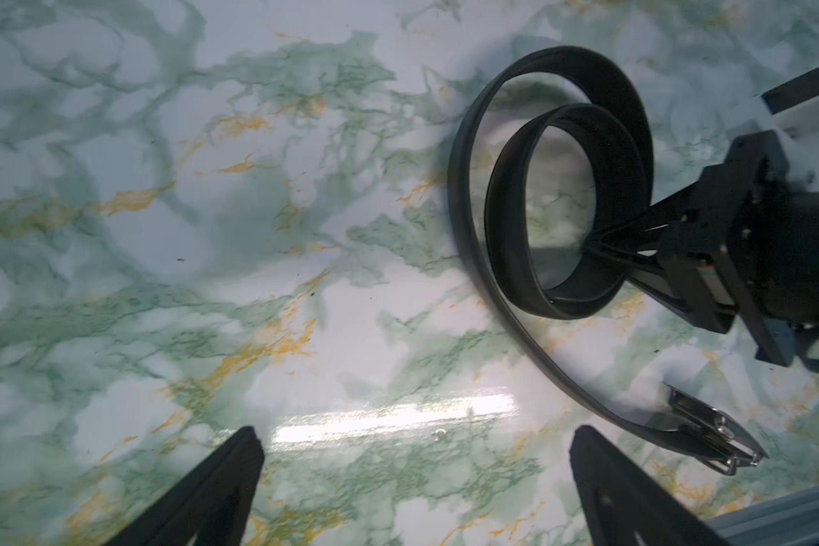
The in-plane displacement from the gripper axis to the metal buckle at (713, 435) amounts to 250 mm to the right and 154 mm down.
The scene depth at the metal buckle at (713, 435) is 267 mm.
